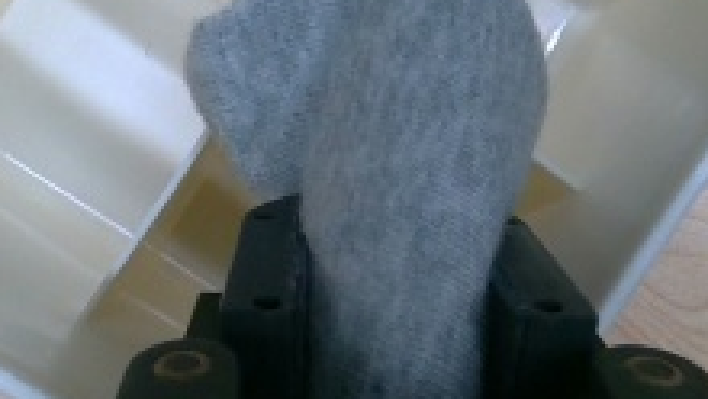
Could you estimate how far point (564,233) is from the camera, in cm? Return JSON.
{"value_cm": 11.7}
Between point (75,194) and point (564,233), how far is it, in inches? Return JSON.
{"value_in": 4.2}
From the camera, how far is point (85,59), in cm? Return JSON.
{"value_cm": 15.6}
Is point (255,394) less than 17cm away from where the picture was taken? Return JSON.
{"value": true}
